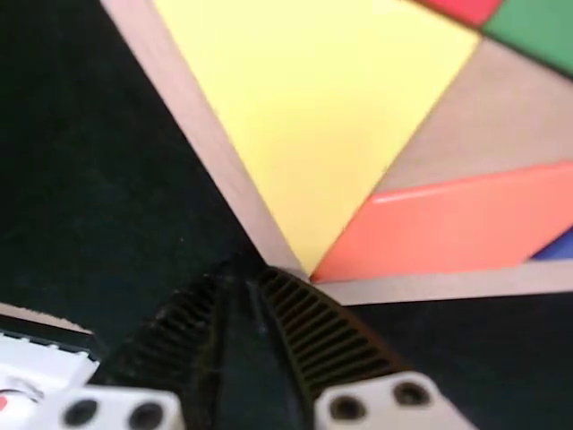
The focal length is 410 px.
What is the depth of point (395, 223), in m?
0.099
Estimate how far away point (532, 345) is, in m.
0.115
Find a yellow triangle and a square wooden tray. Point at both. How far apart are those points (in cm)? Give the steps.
Yellow triangle: pixel (304, 98), depth ≈ 8.4 cm
Square wooden tray: pixel (188, 116), depth ≈ 9.3 cm
Difference across the image ≈ 2.6 cm
Depth difference = 9.3 - 8.4 = 0.9 cm
Distance = √(difference across the image² + depth difference²) = √(2.6² + 0.9²) = 2.8 cm
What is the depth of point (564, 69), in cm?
7.1
